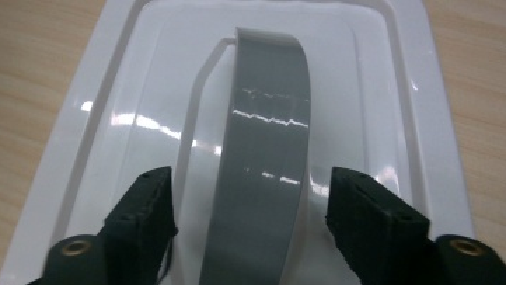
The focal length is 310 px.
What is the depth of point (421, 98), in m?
0.14
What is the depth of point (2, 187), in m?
0.14
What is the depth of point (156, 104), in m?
0.15
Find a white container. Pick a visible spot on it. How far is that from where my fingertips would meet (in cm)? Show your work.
Where the fingertips would meet: pixel (249, 186), depth ≈ 11.2 cm
White container: pixel (142, 121), depth ≈ 14.8 cm
Forward = object depth - fingertip depth = 14.8 - 11.2 = 3.6 cm
Right of the fingertips ≈ -4.9 cm
Down from the fingertips ≈ -2.9 cm
Total distance = √(forward² + right² + down²) = √(3.6² + (-4.9)² + (-2.9)²) = 6.7 cm
